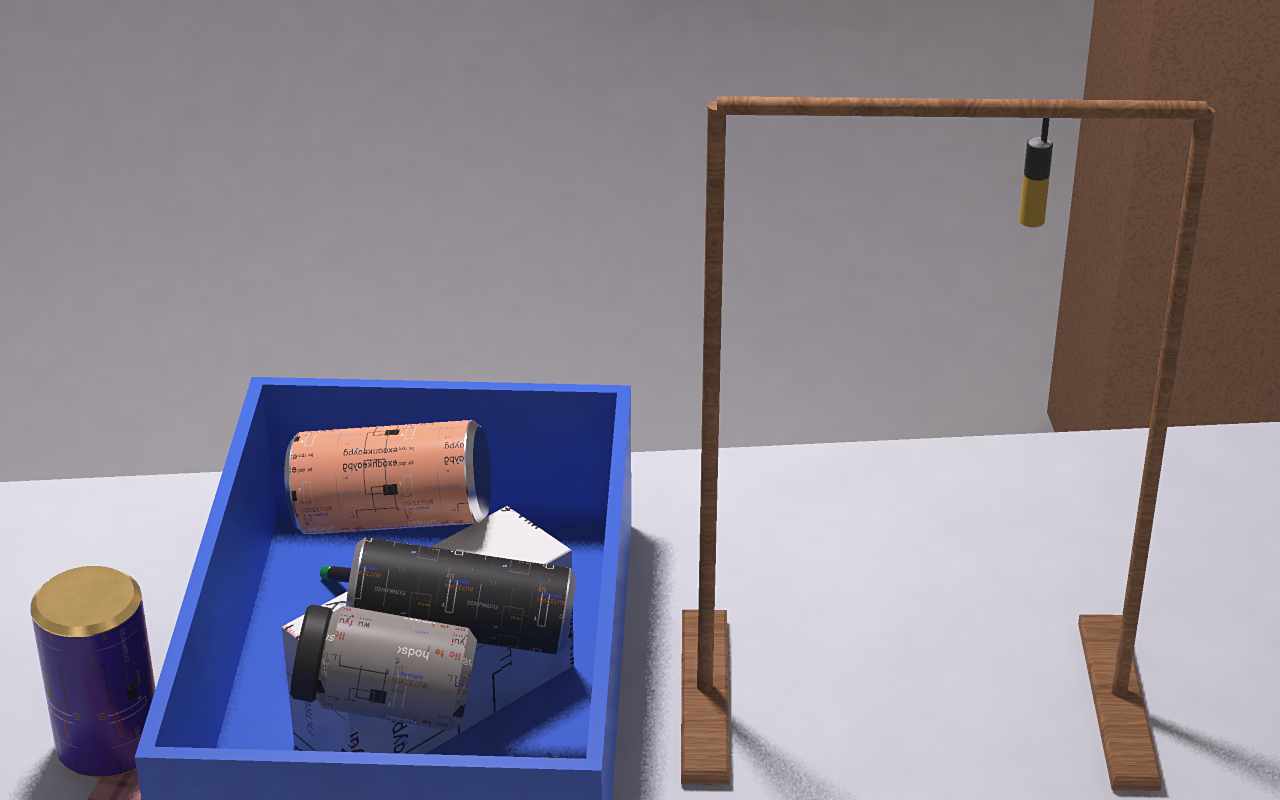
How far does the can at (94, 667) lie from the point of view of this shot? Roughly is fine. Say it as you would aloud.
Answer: one hundred forty-six centimetres
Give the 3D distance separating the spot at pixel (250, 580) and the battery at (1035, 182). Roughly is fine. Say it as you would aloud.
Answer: sixty-one centimetres
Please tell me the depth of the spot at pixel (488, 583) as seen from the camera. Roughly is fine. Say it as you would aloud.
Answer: one hundred forty-five centimetres
